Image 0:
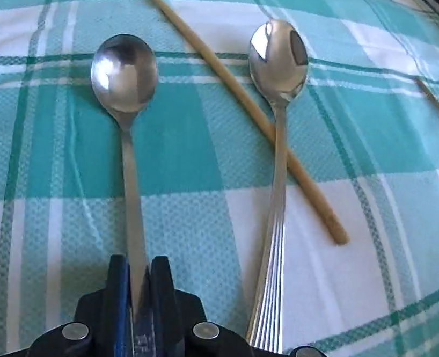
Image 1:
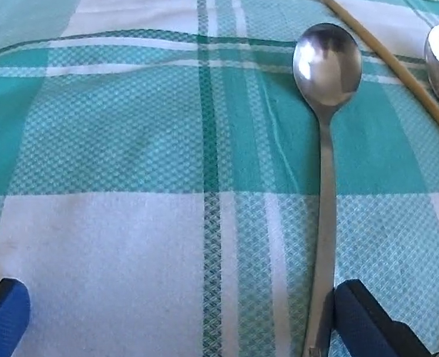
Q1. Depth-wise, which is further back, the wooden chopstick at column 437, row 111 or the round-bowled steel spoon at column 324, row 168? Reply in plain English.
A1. Comparing how far the wooden chopstick at column 437, row 111 and the round-bowled steel spoon at column 324, row 168 are from the camera, the farther is the wooden chopstick.

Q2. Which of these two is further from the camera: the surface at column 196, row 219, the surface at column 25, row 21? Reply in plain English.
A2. Between the surface at column 196, row 219 and the surface at column 25, row 21, the more distant from the lens is the surface at column 25, row 21.

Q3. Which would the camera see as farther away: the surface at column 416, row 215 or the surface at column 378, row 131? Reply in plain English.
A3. Of the surface at column 416, row 215 and the surface at column 378, row 131, the one with the larger depth is the surface at column 378, row 131.

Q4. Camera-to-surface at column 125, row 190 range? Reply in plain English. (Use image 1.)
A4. The distance between the lens and the surface at column 125, row 190 is 12.8 cm.

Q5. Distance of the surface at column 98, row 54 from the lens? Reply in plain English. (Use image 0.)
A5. Measured from the camera, the surface at column 98, row 54 is 15.1 cm away.

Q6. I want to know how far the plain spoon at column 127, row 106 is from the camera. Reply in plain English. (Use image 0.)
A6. The plain spoon at column 127, row 106 has a depth from the camera of 15.5 cm.

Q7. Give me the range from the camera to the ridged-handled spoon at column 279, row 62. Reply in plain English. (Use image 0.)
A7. The camera's distance to the ridged-handled spoon at column 279, row 62 comes out to 19.0 cm.

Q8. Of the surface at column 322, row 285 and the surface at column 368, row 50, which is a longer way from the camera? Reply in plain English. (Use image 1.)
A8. As for the surface at column 322, row 285 and the surface at column 368, row 50, the farther away is the surface at column 368, row 50.

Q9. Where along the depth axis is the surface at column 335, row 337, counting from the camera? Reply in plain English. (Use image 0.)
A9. The surface at column 335, row 337 is at a depth of 12.9 cm.

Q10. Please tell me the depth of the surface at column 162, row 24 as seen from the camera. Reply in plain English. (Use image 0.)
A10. The range from the camera to the surface at column 162, row 24 is 20.9 cm.

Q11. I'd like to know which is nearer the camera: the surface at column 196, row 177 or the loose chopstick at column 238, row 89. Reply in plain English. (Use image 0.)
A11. Between the loose chopstick at column 238, row 89 and the surface at column 196, row 177, the nearer to the camera turns out to be the surface at column 196, row 177.

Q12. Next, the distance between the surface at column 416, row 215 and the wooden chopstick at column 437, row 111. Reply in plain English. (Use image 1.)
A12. The vector from the surface at column 416, row 215 to the wooden chopstick at column 437, row 111 has a length of 7.1 cm.

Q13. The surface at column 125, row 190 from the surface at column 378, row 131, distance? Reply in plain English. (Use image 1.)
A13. The actual distance between the surface at column 125, row 190 and the surface at column 378, row 131 is close to 11.5 cm.

